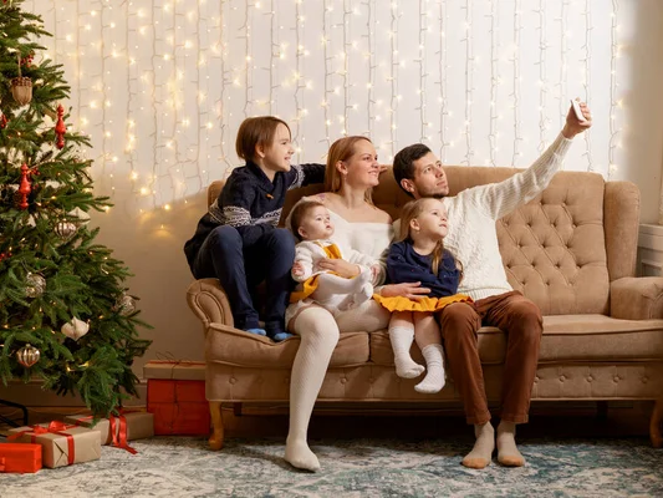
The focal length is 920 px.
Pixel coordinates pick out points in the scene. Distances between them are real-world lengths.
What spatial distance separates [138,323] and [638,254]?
2017mm

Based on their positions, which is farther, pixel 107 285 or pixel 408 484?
pixel 107 285

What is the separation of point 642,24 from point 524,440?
1.82 meters

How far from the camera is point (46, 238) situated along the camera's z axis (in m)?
2.93

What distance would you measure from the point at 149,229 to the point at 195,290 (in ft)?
2.82

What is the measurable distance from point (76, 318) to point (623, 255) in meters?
2.06

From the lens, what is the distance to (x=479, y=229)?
135 inches

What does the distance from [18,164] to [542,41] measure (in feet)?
7.12

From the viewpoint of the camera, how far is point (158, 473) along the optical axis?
9.19 ft

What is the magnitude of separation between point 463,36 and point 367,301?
4.51ft

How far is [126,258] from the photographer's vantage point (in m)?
3.87

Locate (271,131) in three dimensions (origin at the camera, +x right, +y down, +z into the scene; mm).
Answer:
(-219, -432, 3390)

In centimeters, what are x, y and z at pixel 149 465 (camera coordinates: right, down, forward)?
(-57, 68, 290)

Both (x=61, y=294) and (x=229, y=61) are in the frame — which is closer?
(x=61, y=294)

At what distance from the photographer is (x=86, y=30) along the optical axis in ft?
12.6

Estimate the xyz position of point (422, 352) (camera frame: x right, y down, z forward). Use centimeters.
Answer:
(29, 34, 300)

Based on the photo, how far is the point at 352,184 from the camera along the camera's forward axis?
3.51 m

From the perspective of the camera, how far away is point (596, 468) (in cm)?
285

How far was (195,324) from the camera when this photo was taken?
388 centimetres

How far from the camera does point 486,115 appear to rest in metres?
3.87

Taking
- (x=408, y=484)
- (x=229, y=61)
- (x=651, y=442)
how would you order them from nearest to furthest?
(x=408, y=484), (x=651, y=442), (x=229, y=61)

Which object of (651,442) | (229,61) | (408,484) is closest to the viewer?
(408,484)

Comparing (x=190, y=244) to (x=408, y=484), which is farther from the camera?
(x=190, y=244)
